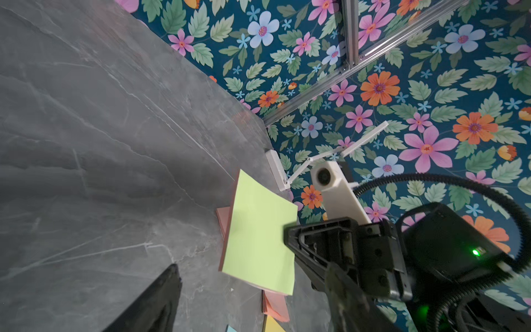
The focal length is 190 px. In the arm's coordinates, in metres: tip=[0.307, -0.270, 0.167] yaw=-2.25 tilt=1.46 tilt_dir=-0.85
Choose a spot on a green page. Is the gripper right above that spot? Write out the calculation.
Green page: at (259, 261)
Spot straight below the gripper: (102, 325)
Error right in the image ~ 0.040 m
Error up in the image ~ 0.028 m
Image right, in the arm's axes = (cos(yaw), sin(yaw)) = (cos(-2.25), sin(-2.25)) = (-0.628, -0.778)
Image up, in the arm's axes = (-sin(yaw), cos(yaw)) = (0.778, -0.628)
Move = error right * image right + error up * image up = 0.040 * (-0.628, -0.778) + 0.028 * (0.778, -0.628) = (-0.003, -0.049) m
Target = tip + move = (0.307, -0.270) + (-0.003, -0.049) = (0.304, -0.319) m
Length of the move = sqrt((-0.003)**2 + (-0.049)**2) = 0.049 m
Lined up (within 0.02 m)? 0.049 >= 0.02, so no
